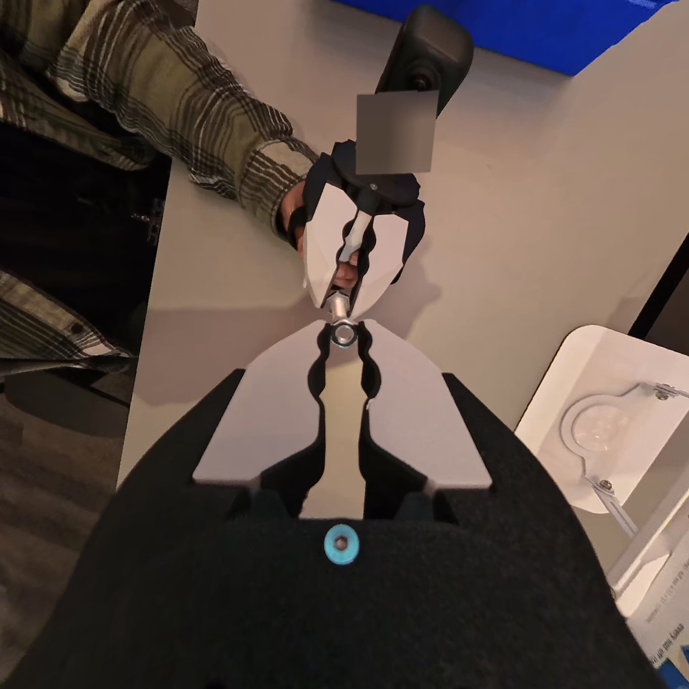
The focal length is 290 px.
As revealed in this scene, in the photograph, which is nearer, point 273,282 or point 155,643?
point 155,643

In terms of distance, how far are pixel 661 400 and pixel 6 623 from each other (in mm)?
3169

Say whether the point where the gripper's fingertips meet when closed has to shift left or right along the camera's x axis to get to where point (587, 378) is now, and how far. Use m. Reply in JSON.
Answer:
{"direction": "right", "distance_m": 0.295}

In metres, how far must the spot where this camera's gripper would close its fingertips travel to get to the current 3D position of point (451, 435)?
0.082

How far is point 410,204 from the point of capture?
0.724 ft

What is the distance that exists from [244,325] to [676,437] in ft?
1.848

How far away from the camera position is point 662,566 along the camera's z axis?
22.2 centimetres

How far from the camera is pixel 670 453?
363 millimetres

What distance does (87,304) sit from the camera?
0.387 meters

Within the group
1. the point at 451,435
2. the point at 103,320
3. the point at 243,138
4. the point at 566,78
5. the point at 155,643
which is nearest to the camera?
the point at 155,643

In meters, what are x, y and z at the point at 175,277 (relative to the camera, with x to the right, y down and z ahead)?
(-0.223, -0.089, 0.381)

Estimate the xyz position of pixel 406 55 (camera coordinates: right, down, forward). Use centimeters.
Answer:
(3.5, -16.3, 16.3)

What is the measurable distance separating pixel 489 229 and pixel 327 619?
37.6 cm

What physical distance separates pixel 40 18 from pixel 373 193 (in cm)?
32.2

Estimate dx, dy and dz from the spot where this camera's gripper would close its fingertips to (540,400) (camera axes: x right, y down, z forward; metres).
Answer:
(0.246, 0.079, 0.219)

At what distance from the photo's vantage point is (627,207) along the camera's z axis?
0.312m

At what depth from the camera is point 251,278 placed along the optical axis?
37.2cm

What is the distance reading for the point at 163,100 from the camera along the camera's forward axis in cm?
26.7

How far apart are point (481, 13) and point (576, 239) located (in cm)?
23.3

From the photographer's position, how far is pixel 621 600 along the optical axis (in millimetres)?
232

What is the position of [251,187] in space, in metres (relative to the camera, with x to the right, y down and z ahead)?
(-0.088, -0.147, 0.272)

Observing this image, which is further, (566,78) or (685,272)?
(685,272)

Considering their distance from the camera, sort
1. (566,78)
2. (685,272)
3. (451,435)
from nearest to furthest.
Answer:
(451,435), (566,78), (685,272)

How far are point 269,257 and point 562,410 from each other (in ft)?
1.362

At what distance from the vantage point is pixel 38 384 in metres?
0.492

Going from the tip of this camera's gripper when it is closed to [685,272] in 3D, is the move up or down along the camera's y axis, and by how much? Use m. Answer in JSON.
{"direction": "up", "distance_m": 0.071}

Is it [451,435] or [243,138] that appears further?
[243,138]
